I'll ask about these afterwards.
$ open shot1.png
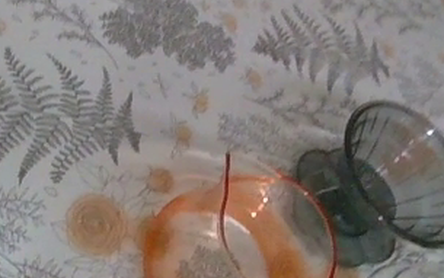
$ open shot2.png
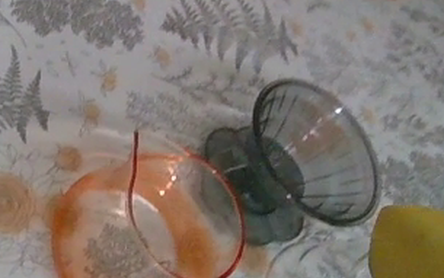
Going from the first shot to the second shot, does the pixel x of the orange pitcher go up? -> No.
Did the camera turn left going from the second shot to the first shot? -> Yes.
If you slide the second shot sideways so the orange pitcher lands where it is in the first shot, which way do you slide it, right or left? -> Right.
